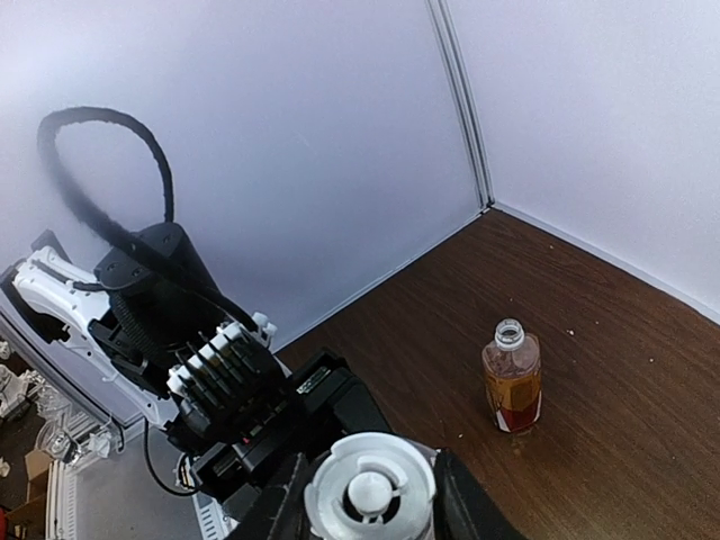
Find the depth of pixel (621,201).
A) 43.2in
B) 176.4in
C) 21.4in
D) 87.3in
C
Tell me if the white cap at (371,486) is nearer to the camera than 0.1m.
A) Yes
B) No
A
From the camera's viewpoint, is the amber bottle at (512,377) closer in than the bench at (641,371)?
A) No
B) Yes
B
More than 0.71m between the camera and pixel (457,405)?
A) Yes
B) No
B
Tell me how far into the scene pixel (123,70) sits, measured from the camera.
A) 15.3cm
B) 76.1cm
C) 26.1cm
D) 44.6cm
D
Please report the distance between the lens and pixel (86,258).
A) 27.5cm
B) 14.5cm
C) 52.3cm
C
